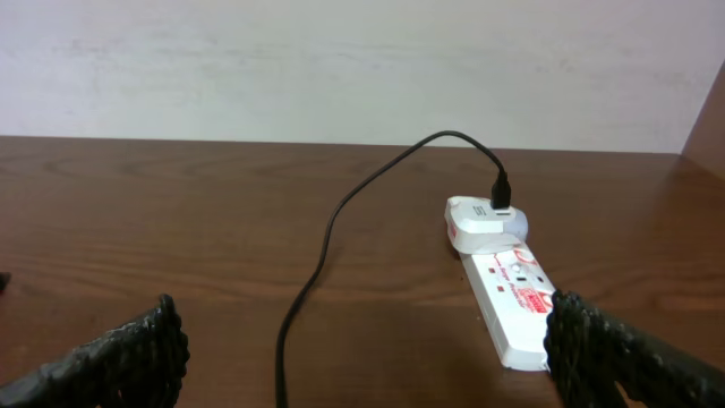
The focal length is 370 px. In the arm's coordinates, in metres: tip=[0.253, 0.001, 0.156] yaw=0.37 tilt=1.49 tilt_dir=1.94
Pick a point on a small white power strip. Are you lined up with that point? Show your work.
Small white power strip: at (512, 287)
Going straight down, the gripper lands: below the image
Gap right in the image: about 0.126 m
Gap up in the image: about 0.165 m
Image right, in the arm's axes = (cos(yaw), sin(yaw)) = (cos(0.37), sin(0.37)) = (0.932, 0.362)
Image up, in the arm's axes = (-sin(yaw), cos(yaw)) = (-0.362, 0.932)
Move = gap right * image right + gap up * image up = 0.126 * (0.932, 0.362) + 0.165 * (-0.362, 0.932) = (0.058, 0.199) m
Goal = tip + move = (0.253, 0.001) + (0.058, 0.199) = (0.311, 0.200) m
Distance to move = sqrt(0.058^2 + 0.199^2) = 0.207 m
Lined up (within 0.02 m)? 0.207 >= 0.02, so no
